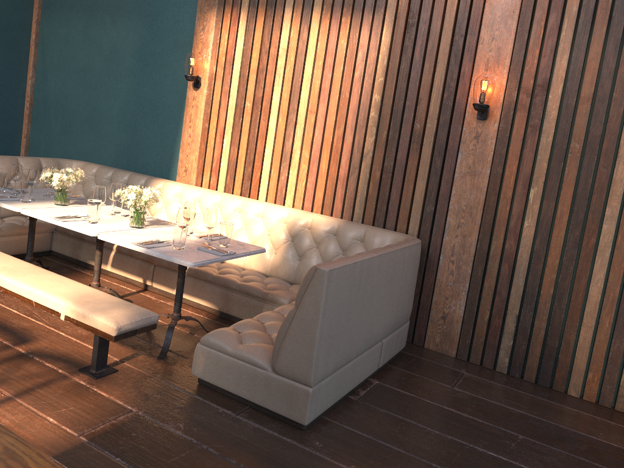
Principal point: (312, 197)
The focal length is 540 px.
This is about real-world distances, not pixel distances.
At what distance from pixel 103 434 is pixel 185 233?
1233mm

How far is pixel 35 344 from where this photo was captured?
128 inches

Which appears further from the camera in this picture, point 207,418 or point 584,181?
point 584,181

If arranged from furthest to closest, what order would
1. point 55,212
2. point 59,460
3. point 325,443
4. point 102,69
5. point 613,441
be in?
1. point 102,69
2. point 55,212
3. point 613,441
4. point 325,443
5. point 59,460

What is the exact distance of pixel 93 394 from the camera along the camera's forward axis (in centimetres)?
279

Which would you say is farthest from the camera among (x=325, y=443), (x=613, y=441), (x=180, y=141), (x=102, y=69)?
(x=102, y=69)

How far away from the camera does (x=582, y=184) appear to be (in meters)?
3.63

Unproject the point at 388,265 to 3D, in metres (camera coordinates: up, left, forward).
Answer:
(-0.42, -0.47, 3.34)

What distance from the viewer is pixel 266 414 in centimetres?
285

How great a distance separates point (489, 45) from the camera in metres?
3.91

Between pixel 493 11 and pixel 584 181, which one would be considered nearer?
pixel 584 181

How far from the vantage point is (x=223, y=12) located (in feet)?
16.7

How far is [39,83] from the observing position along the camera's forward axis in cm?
652

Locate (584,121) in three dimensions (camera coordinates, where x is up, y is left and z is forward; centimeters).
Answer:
(51, -183, 361)

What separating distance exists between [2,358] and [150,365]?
0.80 m

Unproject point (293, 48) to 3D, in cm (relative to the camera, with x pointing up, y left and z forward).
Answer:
(130, 16, 470)

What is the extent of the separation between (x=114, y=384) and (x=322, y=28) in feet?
10.4

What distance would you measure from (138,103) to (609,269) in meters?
4.61

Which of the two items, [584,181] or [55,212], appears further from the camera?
[55,212]

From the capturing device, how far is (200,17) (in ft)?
17.1

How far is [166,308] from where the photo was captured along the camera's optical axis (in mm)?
4203

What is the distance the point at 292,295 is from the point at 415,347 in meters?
1.07

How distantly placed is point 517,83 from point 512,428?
2.27m
